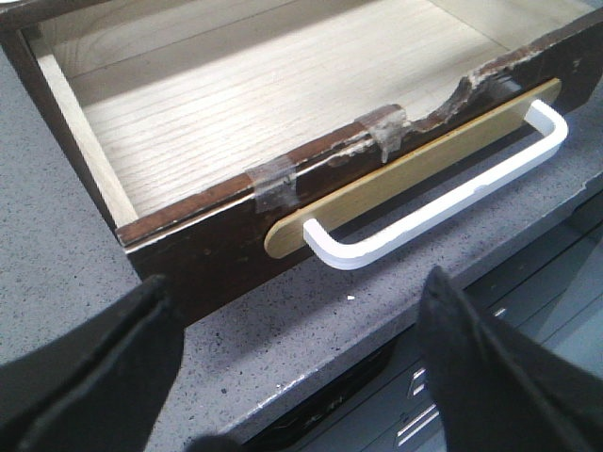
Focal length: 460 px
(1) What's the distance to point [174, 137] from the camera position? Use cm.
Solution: 31.0 centimetres.
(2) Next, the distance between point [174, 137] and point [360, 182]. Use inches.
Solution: 5.8 inches.
